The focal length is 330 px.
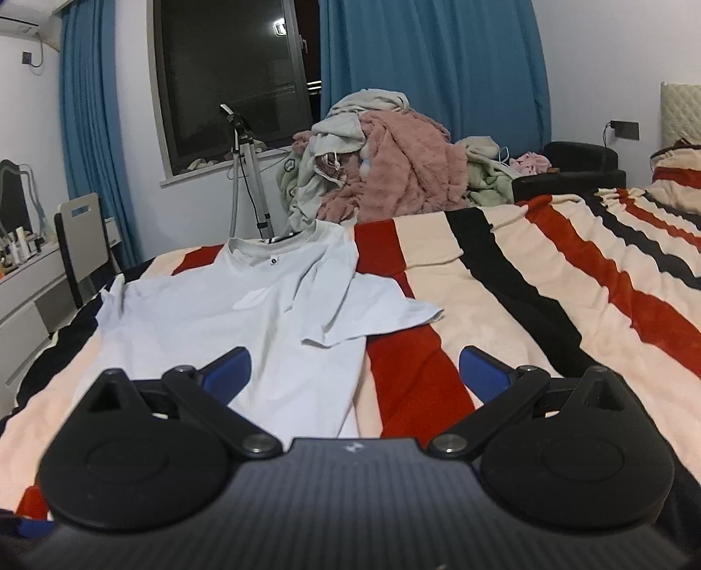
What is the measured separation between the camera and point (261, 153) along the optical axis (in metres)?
1.67

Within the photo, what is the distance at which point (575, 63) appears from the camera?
1.24 meters

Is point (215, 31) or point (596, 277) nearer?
point (596, 277)

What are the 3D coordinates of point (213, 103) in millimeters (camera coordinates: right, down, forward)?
(-863, -1014, 1642)

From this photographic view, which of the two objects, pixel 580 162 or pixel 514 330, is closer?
pixel 514 330

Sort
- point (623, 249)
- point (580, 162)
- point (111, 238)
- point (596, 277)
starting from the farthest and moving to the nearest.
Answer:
point (111, 238), point (580, 162), point (623, 249), point (596, 277)

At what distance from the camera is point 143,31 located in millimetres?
1287

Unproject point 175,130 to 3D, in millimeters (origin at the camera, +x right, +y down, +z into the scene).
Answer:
(-1117, -872, 1658)

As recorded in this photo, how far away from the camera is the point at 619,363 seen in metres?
0.26

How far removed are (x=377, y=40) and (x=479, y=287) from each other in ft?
5.30

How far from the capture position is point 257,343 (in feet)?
1.22

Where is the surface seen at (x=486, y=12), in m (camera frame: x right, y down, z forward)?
(0.791, -1.575, 1.392)

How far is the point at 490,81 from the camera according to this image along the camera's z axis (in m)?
1.58

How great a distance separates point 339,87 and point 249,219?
2.815 ft

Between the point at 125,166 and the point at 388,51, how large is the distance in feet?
5.65

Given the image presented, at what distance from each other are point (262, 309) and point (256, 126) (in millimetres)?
1645

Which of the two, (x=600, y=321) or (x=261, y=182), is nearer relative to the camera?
(x=600, y=321)

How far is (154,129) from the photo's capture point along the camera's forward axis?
1560mm

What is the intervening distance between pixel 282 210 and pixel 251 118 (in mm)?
625

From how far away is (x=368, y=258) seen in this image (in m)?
0.61

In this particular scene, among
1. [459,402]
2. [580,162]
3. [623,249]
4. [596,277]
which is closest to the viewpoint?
[459,402]

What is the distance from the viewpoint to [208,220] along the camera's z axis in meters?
1.79

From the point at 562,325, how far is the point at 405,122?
3.673 ft
